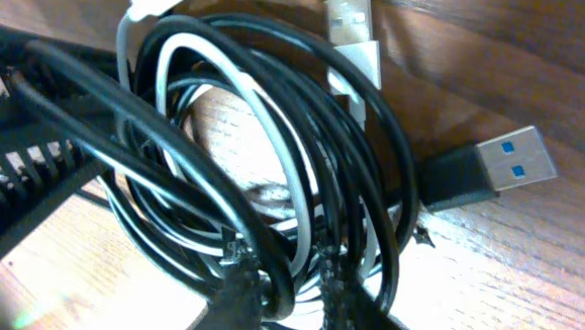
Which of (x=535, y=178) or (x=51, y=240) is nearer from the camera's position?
(x=535, y=178)

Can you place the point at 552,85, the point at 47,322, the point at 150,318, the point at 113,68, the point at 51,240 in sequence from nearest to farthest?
1. the point at 552,85
2. the point at 113,68
3. the point at 150,318
4. the point at 51,240
5. the point at 47,322

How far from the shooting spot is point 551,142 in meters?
0.081

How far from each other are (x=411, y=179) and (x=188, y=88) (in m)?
0.078

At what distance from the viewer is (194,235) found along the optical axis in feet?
0.384

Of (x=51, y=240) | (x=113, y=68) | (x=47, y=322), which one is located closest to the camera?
(x=113, y=68)

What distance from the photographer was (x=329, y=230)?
0.092m

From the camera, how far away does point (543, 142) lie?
0.081 metres

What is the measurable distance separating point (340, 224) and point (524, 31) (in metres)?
0.063

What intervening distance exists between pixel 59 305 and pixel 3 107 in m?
0.260

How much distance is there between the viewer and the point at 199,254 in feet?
0.409

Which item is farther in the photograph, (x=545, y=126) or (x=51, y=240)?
(x=51, y=240)

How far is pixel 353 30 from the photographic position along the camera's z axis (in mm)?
89

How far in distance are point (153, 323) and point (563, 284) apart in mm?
208

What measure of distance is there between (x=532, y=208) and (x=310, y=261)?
0.061 m

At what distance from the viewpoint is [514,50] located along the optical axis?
3.02 inches

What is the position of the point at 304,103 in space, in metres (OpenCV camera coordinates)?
(0.003, -0.016, 0.088)

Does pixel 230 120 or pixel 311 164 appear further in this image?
pixel 230 120

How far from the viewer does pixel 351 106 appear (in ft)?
0.314

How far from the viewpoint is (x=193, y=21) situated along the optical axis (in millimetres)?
84

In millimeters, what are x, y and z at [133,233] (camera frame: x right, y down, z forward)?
(-63, 27, 128)

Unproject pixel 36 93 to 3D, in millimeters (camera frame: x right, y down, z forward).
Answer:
(-62, -17, 76)

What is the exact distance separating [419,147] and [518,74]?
0.094 feet
